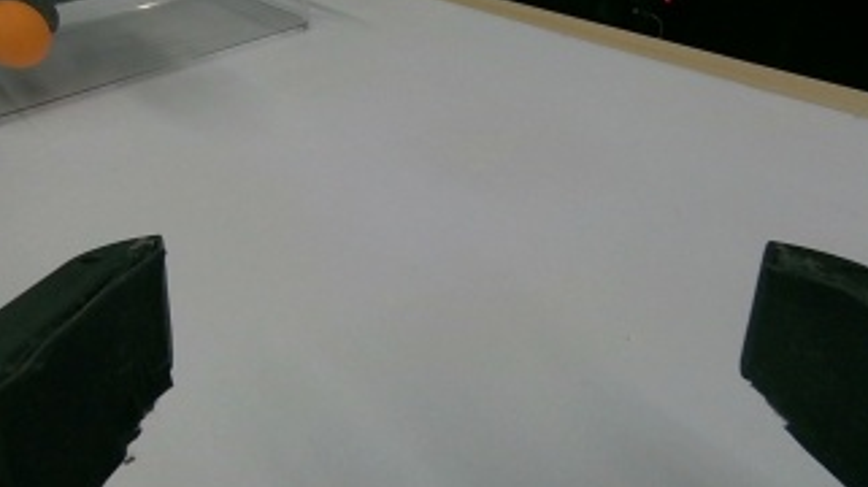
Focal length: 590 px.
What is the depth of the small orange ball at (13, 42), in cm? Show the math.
Real size ≈ 3.9 cm
Endpoints: (13, 1), (13, 66)
Apparent size = 66 - 1 = 65 px
Distance = focal length × real size / apparent size = 590 × 3.9 / 65 = 35.4 cm
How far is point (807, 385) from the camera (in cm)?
7.9
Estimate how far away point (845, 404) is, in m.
0.074
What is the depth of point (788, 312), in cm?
8.1
